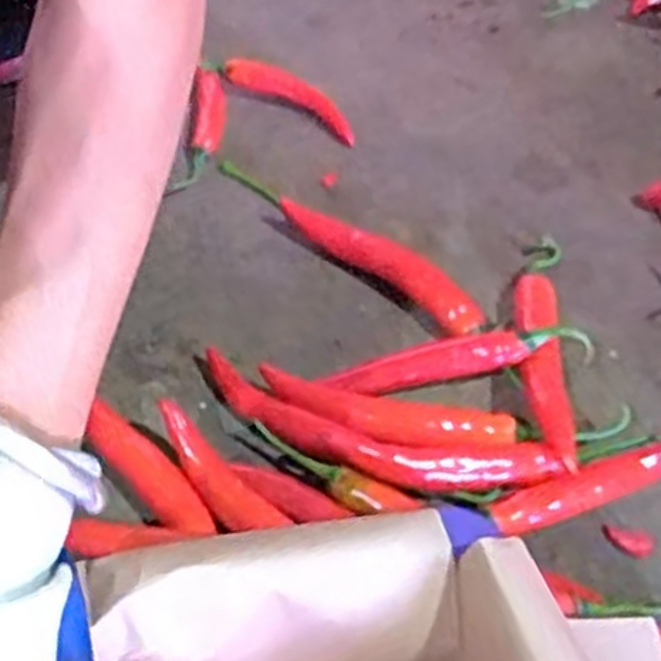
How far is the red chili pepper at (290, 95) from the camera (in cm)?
67.4
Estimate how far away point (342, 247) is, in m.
0.572
